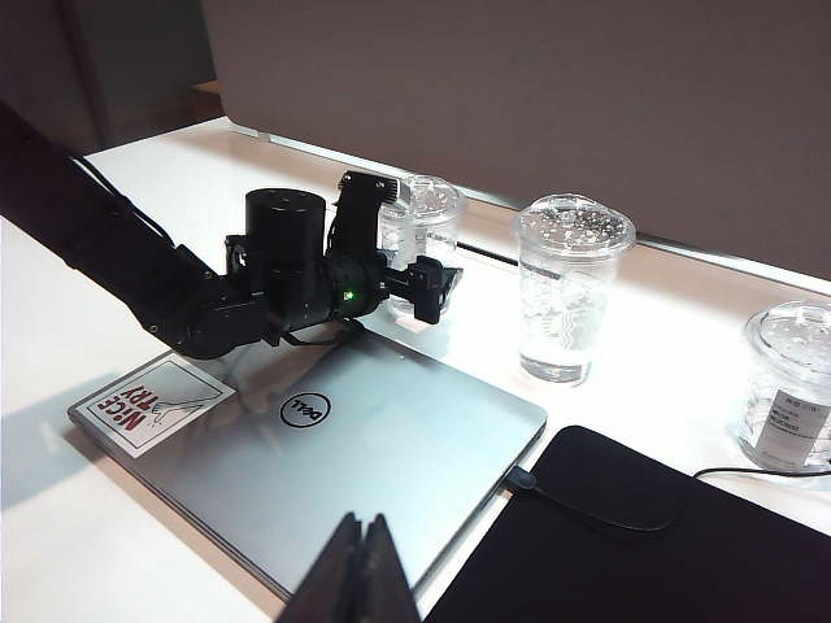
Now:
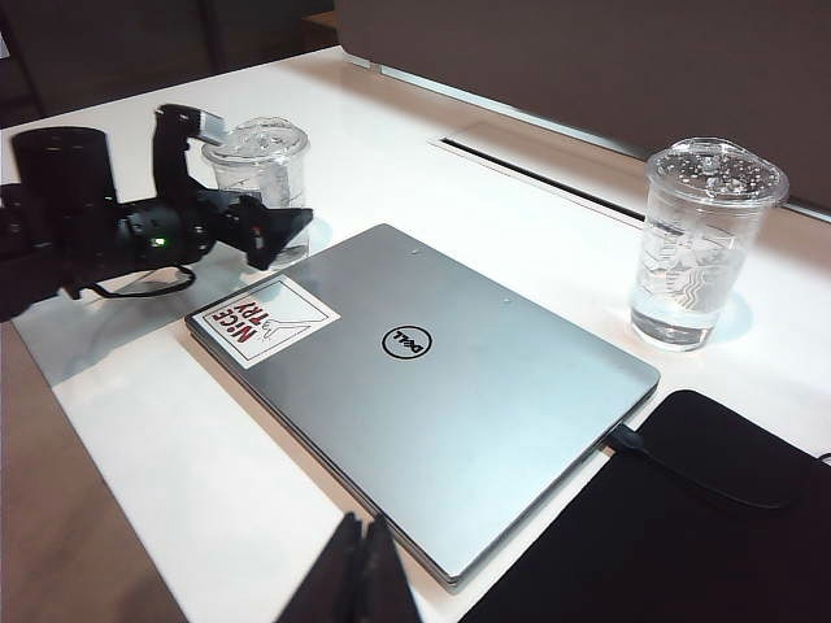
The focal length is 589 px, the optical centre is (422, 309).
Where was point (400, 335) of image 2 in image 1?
[298, 403]
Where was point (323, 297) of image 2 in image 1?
[216, 373]
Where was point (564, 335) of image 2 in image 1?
[457, 386]
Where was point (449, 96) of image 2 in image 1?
[336, 160]
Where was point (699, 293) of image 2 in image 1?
[572, 334]
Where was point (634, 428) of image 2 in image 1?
[528, 469]
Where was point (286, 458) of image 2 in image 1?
[183, 548]
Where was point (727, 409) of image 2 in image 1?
[610, 439]
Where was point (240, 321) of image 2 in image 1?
[128, 407]
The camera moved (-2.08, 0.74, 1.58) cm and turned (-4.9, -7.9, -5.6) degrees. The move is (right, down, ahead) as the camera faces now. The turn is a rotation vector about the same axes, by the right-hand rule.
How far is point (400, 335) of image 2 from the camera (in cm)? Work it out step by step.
In image 1: (298, 403)
Lens distortion: small
With the camera's turn undone = (298, 403) rotated by (4.9, 7.9, 5.6) degrees = (376, 342)
Disparity in x = 376 - 400 = -24 px
Pixels from centre = 376 - 422 = -46 px
Depth = (focal length × move right - pixels from centre × move ahead) / disparity = (589 × (-2.08) - (-46) × 1.58) / (-24) = (-1225.12 - (-72.68)) / (-24) = -1152.44 / (-24) = 48.0 cm
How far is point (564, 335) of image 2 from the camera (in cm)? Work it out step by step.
In image 1: (457, 386)
Lens distortion: small
With the camera's turn undone = (457, 386) rotated by (4.9, 7.9, 5.6) degrees = (534, 343)
Disparity in x = 534 - 564 = -30 px
Pixels from centre = 534 - 422 = 112 px
Depth = (focal length × move right - pixels from centre × move ahead) / disparity = (589 × (-2.08) - 112 × 1.58) / (-30) = (-1225.12 - 176.96) / (-30) = -1402.08 / (-30) = 46.7 cm
